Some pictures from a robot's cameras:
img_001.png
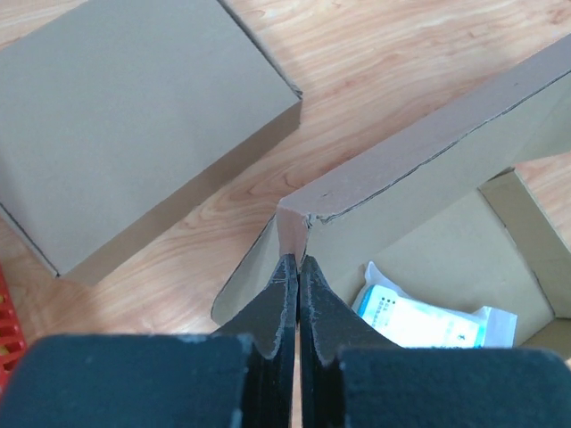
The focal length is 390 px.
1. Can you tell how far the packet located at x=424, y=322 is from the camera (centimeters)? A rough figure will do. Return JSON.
{"answer_cm": 36}
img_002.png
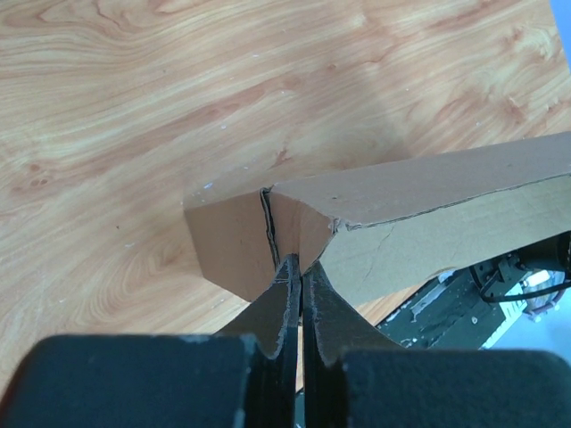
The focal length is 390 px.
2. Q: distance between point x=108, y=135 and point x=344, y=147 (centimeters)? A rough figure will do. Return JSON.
{"answer_cm": 22}
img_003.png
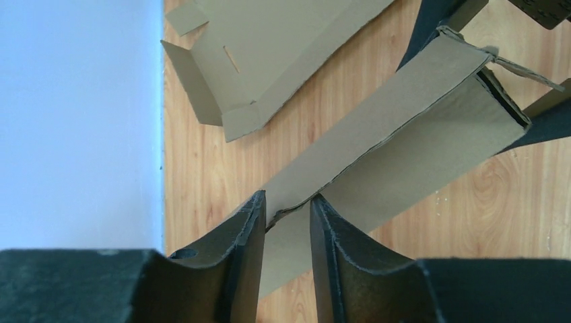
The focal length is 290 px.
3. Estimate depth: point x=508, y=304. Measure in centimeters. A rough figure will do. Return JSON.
{"answer_cm": 3}
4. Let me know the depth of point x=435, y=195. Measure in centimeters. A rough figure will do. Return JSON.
{"answer_cm": 31}
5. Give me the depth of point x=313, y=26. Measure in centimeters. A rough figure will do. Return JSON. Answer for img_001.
{"answer_cm": 44}
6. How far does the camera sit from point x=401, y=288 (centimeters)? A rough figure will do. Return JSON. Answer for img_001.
{"answer_cm": 40}
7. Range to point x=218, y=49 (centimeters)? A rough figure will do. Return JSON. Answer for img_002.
{"answer_cm": 34}
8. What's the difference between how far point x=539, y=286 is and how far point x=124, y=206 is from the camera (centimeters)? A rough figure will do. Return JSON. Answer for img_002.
{"answer_cm": 20}
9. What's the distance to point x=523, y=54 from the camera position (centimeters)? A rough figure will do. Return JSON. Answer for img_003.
{"answer_cm": 27}
